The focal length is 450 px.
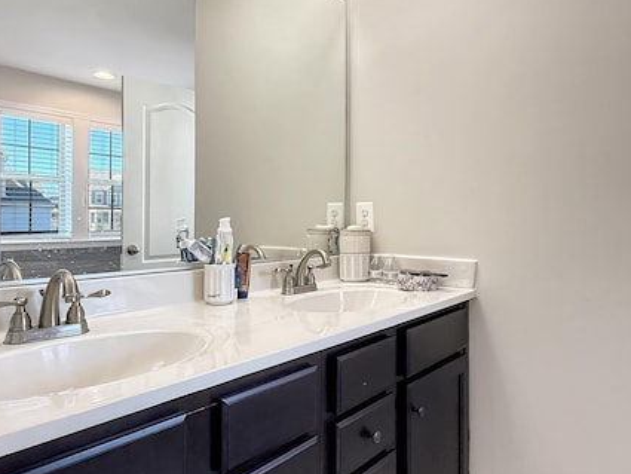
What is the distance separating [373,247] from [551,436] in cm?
92

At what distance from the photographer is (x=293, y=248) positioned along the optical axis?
1842mm

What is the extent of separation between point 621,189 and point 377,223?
2.97ft

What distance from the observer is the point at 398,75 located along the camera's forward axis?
180cm

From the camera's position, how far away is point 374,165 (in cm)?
191

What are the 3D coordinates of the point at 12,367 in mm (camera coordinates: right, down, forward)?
(-588, 251, 953)

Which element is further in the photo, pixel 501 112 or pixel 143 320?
pixel 501 112

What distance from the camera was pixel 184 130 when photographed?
146 cm

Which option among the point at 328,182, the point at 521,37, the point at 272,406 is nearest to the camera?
the point at 272,406

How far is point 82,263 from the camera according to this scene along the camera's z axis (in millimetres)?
1232

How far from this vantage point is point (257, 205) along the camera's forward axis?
173 centimetres

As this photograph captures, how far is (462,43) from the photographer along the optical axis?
5.27 ft

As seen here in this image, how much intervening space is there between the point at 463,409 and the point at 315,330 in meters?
0.81

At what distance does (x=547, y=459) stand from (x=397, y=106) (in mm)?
1378

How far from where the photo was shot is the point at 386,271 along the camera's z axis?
1842 millimetres

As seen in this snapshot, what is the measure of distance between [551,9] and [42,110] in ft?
5.04

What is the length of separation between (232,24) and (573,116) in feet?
3.97

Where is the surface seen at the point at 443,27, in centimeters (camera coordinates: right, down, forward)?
(49, -81, 166)

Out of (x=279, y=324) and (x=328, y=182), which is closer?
(x=279, y=324)

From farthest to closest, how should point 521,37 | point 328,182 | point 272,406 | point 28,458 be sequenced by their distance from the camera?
point 328,182
point 521,37
point 272,406
point 28,458

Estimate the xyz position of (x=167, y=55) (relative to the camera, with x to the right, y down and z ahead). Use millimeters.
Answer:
(-453, -561, 1395)

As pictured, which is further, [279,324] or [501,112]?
[501,112]

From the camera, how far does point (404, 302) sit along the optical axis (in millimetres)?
1432
